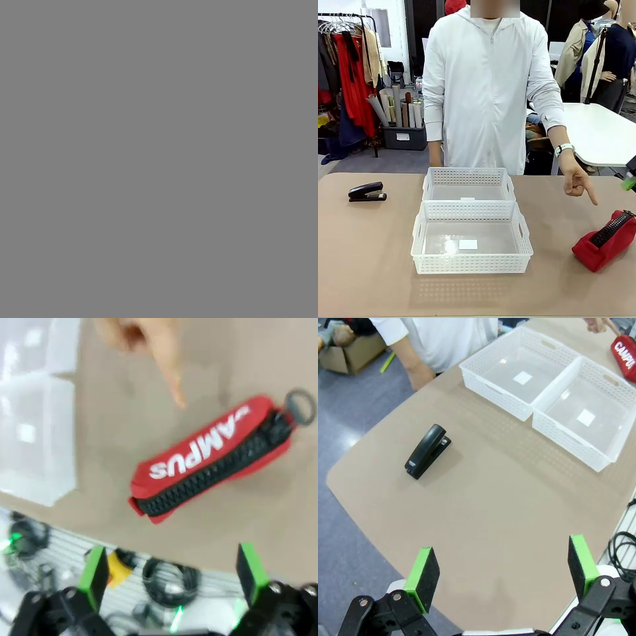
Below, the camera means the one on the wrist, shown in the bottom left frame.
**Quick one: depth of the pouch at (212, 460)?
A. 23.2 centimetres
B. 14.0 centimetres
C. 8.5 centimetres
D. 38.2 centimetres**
A

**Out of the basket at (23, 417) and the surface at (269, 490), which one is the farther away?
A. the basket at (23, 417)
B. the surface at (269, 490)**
A

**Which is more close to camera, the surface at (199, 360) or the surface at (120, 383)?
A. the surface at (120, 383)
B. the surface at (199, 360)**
B

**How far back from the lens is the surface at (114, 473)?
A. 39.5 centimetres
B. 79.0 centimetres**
A

